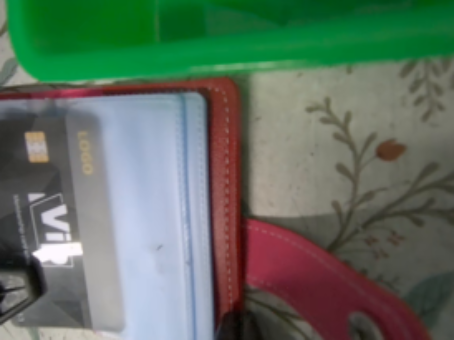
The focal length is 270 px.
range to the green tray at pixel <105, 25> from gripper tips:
10.0 centimetres
